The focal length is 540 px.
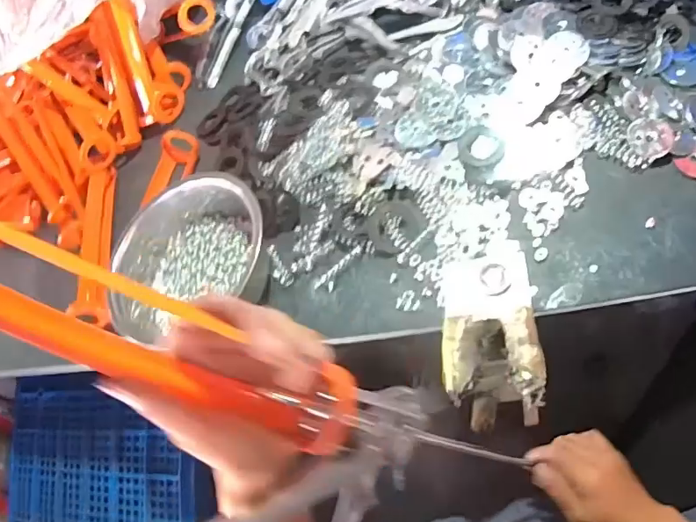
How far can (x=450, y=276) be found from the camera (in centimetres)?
48.4

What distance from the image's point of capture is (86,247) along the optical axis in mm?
627

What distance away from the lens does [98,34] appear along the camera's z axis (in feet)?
2.337

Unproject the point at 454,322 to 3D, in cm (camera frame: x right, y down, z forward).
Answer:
(8.7, 5.1, 43.6)

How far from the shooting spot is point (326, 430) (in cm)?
29.9

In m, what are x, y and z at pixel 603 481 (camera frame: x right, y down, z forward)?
(0.195, 0.173, 0.362)

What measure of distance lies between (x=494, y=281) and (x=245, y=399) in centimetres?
26.4

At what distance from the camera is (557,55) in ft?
1.712

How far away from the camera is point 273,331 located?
263 millimetres

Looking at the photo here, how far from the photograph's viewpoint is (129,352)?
0.259 meters

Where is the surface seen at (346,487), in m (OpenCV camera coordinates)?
(-0.003, 0.147, 0.330)

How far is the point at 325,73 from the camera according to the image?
649 mm

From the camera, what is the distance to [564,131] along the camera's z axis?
0.503m
